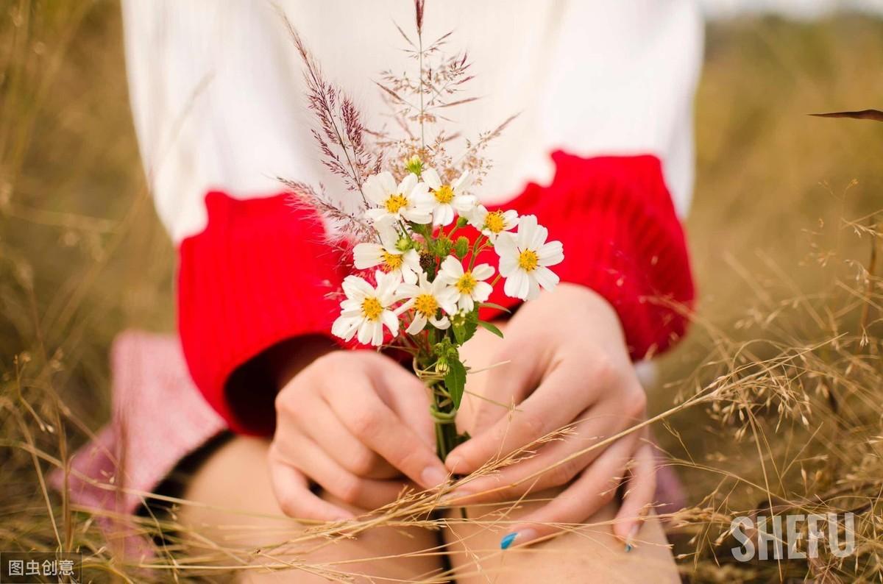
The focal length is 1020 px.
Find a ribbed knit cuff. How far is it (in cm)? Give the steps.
Position in the image: (252, 296)
Opposite edges: (224, 416), (277, 196)
Apparent size = sqrt((277 - 224)**2 + (416 - 196)**2) = 226 px
Physical size ~ 16.0 cm
Depth = focal length * physical size / apparent size = 1020 * 16.0 / 226 = 72.2 cm
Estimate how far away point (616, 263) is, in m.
0.706
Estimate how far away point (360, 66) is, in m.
0.519
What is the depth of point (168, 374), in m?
0.897
